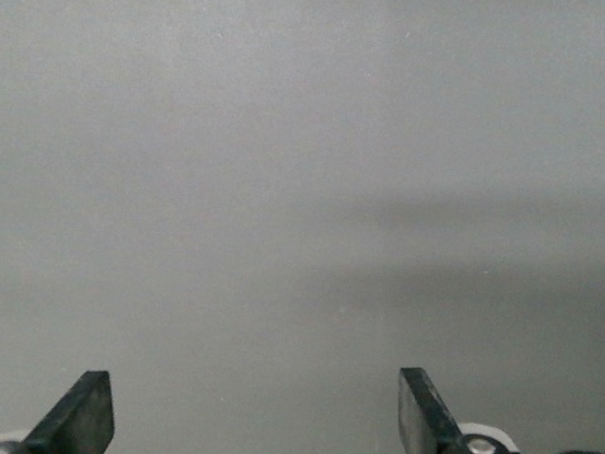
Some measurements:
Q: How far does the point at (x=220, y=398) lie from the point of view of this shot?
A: 57.8 centimetres
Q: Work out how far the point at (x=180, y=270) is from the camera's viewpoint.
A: 53.5 centimetres
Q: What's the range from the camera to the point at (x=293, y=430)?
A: 58.6 centimetres
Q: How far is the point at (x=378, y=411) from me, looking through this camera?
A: 57.4 centimetres
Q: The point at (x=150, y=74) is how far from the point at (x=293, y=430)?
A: 43.0 centimetres
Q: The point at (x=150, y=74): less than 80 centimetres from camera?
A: yes
